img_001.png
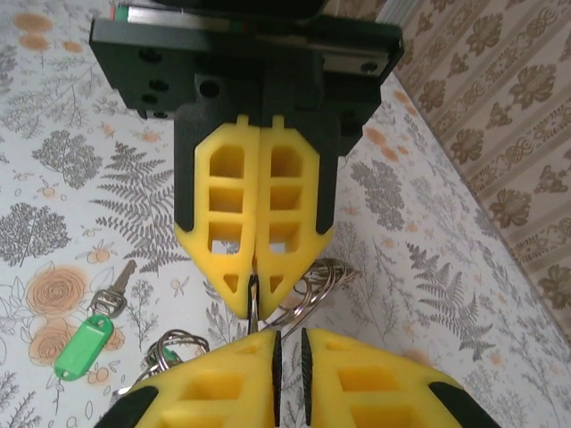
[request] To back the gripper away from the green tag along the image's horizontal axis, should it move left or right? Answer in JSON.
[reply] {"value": "right"}
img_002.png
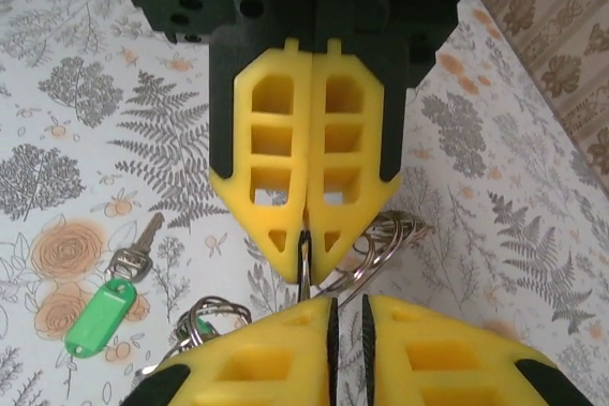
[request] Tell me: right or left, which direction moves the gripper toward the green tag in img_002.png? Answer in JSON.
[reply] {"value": "left"}
